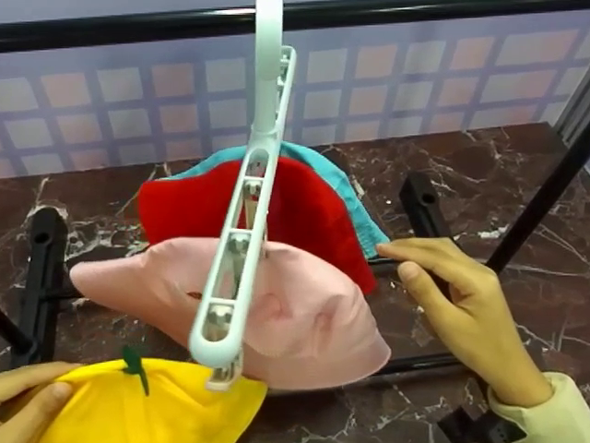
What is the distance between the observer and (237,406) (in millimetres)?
450

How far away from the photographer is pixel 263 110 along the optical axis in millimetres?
334

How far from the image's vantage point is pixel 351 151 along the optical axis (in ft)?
2.844

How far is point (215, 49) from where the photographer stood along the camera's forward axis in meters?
0.707

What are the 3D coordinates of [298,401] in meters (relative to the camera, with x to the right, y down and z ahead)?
(0.005, 0.214, 0.570)

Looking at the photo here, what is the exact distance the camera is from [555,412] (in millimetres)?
366

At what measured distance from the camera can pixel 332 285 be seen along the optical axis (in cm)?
38.1

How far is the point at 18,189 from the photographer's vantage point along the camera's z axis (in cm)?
75.5

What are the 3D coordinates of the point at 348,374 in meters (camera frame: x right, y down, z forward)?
(0.054, 0.155, 0.491)

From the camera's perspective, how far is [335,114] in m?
0.831

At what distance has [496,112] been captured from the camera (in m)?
0.909

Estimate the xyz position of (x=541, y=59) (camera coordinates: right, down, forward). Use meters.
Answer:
(0.397, -0.261, 0.841)

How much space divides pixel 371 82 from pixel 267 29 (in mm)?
545
